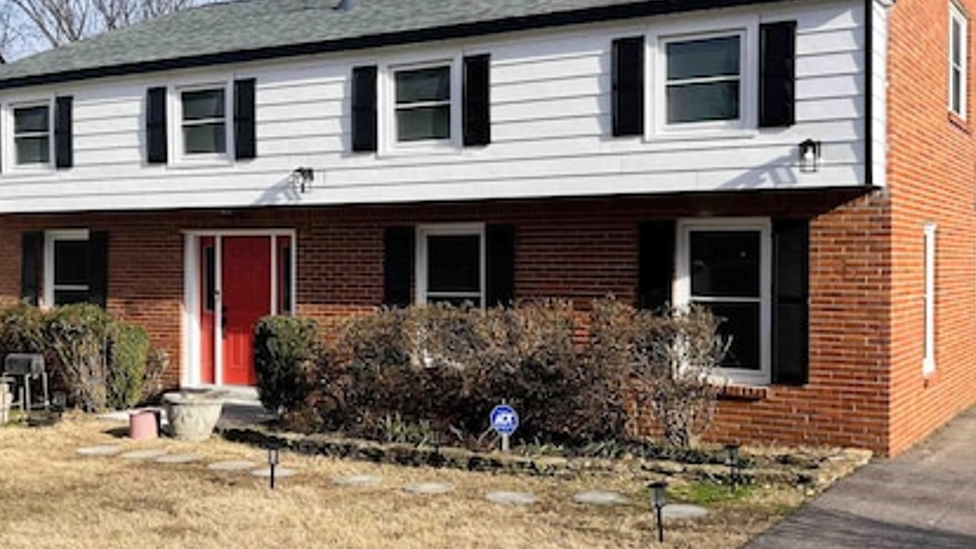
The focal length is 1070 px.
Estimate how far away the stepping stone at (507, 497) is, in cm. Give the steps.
Endpoints: (486, 497), (535, 499)
Real size ≈ 39.0 cm
Size in the image = √((535 − 486)² + (499 − 497)²) = 49 px
Distance = focal length × real size ÷ size in the image = 1070 × 39.0 ÷ 49 = 851.6 cm
